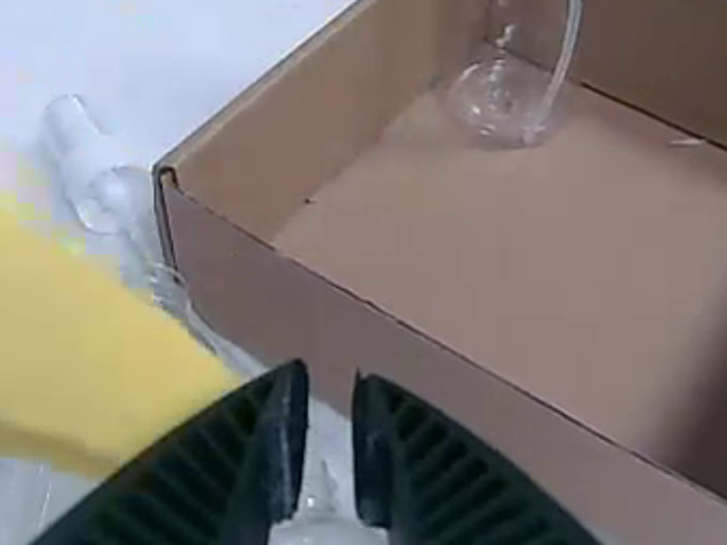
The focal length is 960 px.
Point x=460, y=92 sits 35.6 centimetres from the camera.
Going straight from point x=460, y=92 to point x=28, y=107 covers 15.4 centimetres.
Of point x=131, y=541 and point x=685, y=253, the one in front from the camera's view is point x=131, y=541.
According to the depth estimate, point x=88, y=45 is 36.6 centimetres from the camera.
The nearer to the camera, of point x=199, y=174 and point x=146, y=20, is point x=199, y=174.
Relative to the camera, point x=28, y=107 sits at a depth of 34.3 centimetres.
